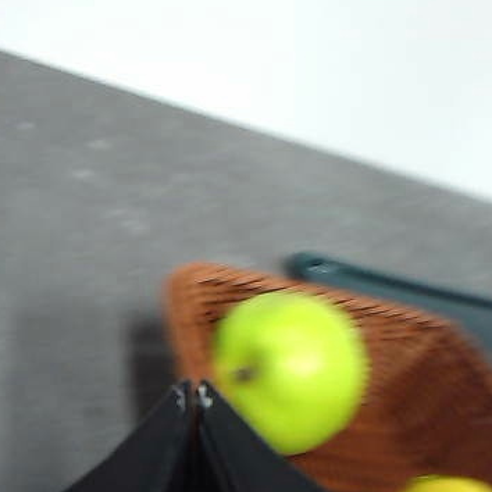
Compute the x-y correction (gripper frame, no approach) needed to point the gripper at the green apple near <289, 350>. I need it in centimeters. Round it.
The sideways and vertical offset from the gripper's axis to the green apple near <289, 350> is 4 centimeters right and 5 centimeters down.
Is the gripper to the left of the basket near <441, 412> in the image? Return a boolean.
true
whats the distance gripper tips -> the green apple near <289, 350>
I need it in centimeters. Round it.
The fingertips are 14 centimeters from the green apple near <289, 350>.
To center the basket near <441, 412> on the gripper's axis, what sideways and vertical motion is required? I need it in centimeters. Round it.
To center the basket near <441, 412> on the tool axis, the gripper moves 14 centimeters right and 12 centimeters down.
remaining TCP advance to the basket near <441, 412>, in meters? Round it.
0.19 meters forward.
